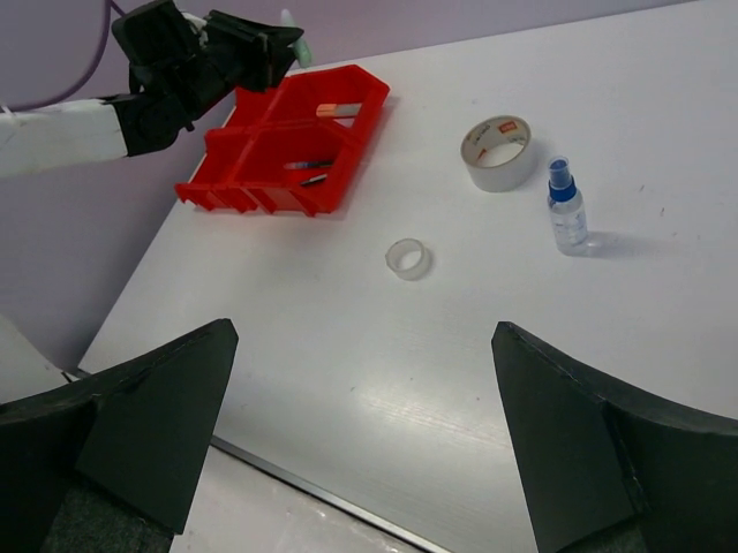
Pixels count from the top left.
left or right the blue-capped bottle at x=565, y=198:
right
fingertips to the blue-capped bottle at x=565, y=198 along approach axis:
9 inches
